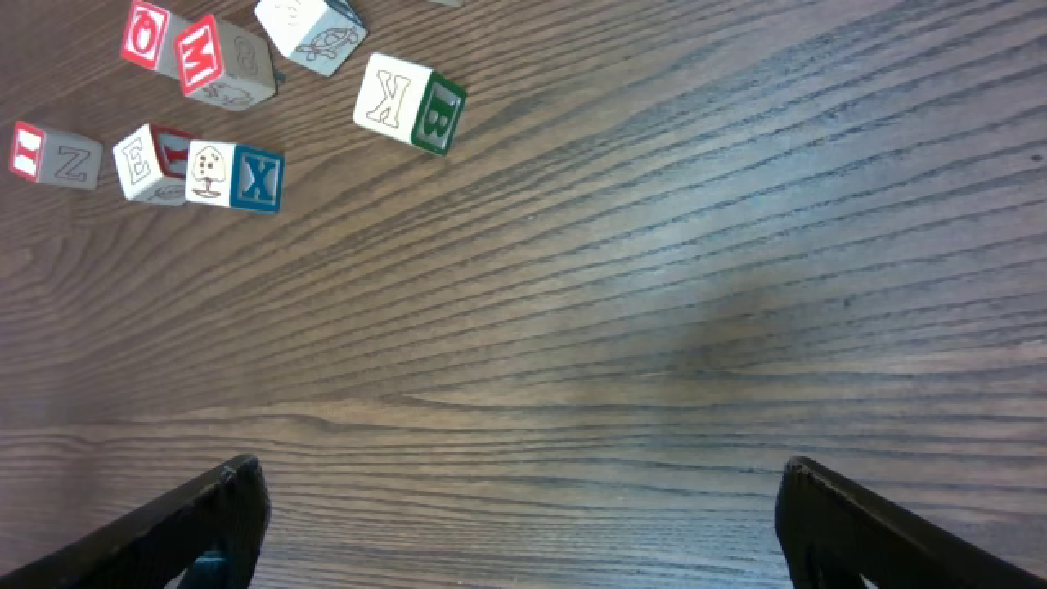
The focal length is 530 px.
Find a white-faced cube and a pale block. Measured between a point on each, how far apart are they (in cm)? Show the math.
White-faced cube: at (314, 26), depth ≈ 22.7 cm
Pale block: at (56, 157), depth ≈ 30.6 cm
Difference in the image plane ≈ 18.5 cm
Depth difference = 30.6 - 22.7 = 7.9 cm
Total distance = √(difference in the image plane² + depth difference²) = √(18.5² + 7.9²) = 20.1 cm
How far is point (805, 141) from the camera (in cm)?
18.2
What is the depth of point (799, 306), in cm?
18.5
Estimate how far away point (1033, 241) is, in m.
0.16
